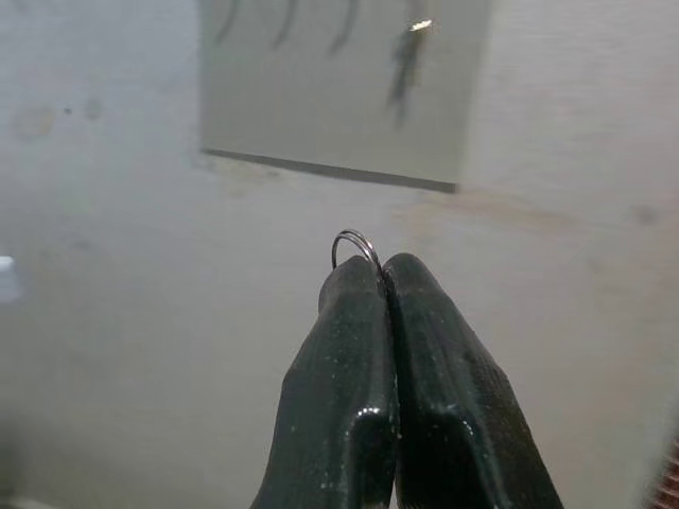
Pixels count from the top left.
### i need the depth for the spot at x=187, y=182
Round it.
0.53 m.

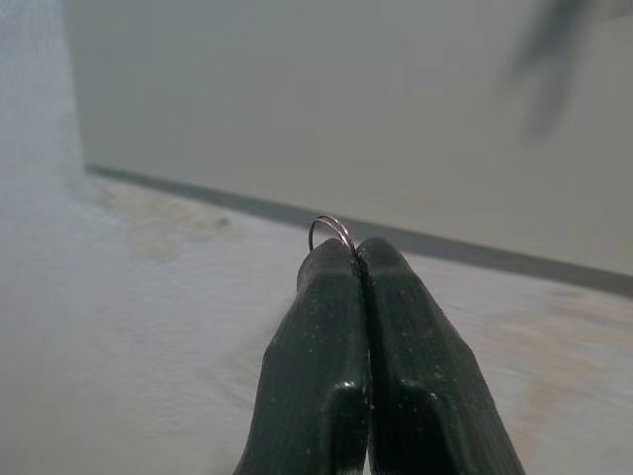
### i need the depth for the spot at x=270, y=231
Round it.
0.21 m.

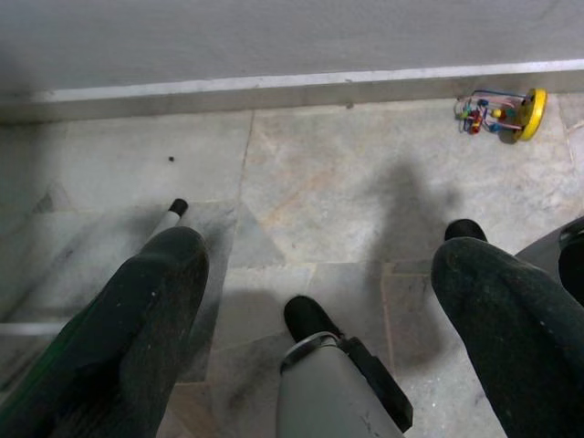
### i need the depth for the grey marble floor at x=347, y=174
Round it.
0.67 m.

